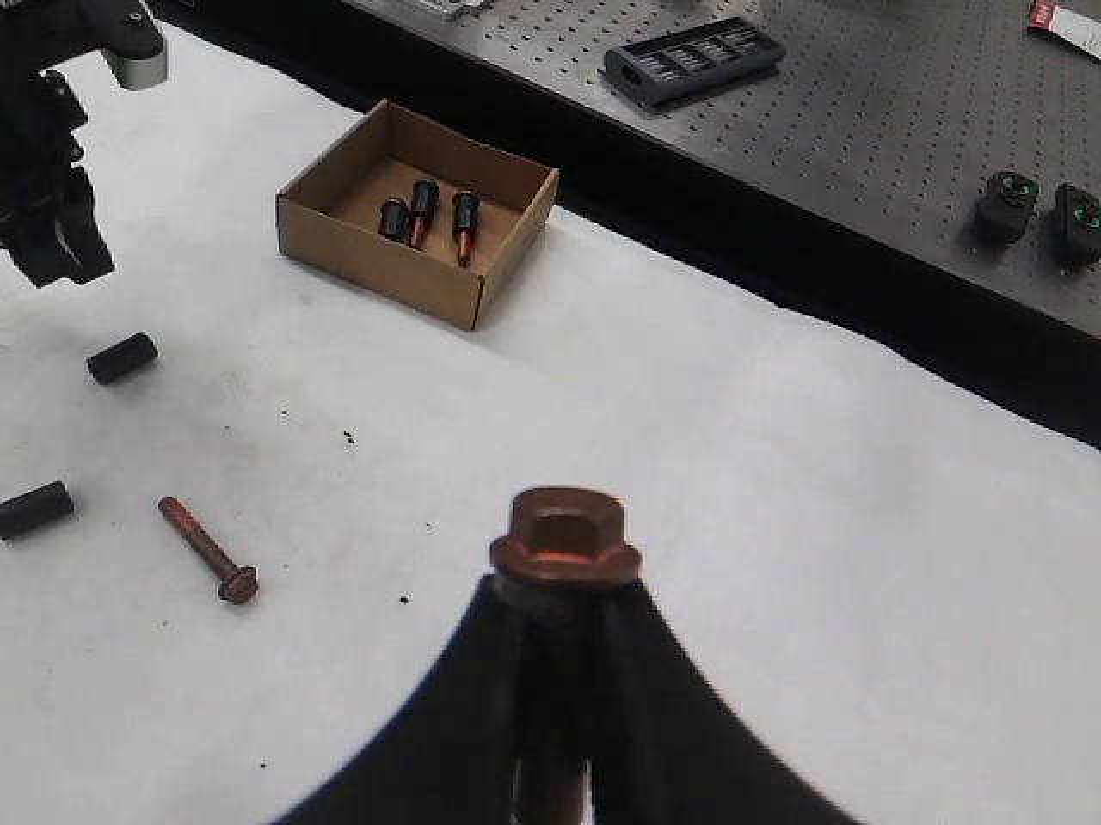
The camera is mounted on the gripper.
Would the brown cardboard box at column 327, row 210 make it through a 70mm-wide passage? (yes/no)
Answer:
no
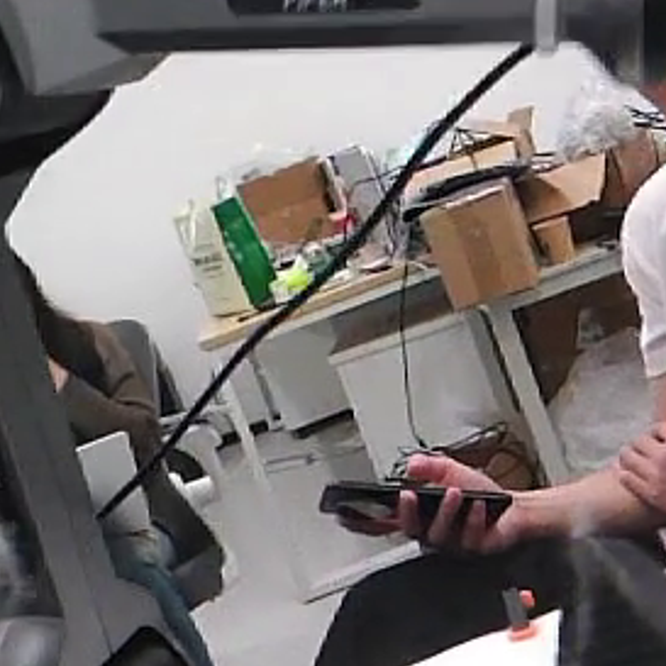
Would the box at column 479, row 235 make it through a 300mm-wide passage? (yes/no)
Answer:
yes
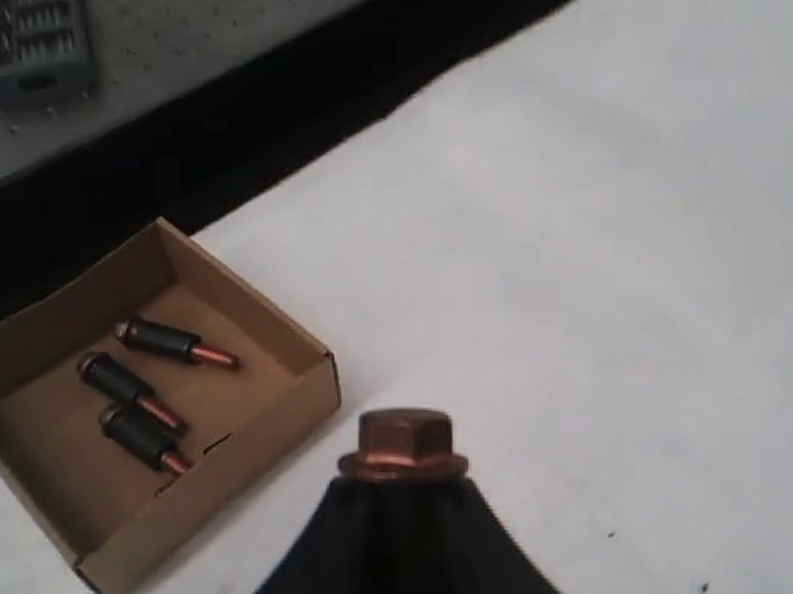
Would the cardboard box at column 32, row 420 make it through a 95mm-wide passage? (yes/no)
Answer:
no
